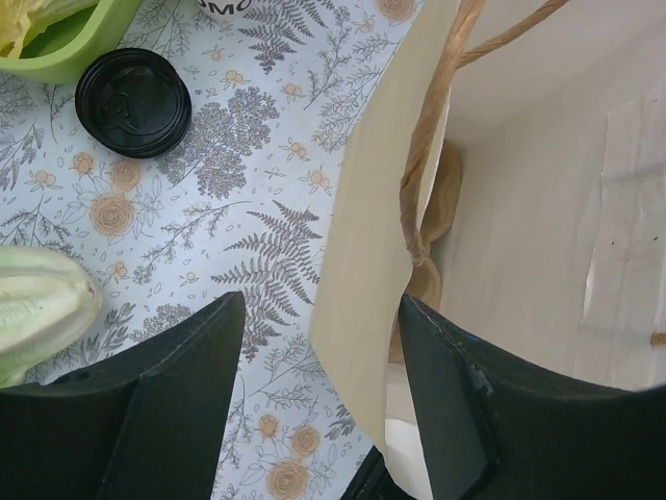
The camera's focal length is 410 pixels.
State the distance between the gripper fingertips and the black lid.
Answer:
Looks like 32 cm.
